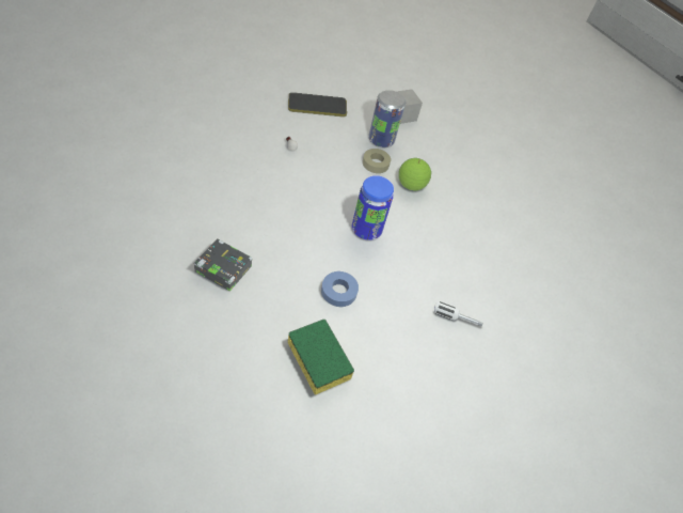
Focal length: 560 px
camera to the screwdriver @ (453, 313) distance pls 1.05 metres.
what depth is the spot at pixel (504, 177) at 1.34 metres.
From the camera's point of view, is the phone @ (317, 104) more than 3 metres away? No.
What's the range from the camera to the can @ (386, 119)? 1.27 metres.
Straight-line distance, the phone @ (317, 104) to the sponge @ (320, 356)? 0.71 metres.
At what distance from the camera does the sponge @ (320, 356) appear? 0.94 metres.
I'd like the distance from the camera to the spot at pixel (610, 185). 1.38 metres.
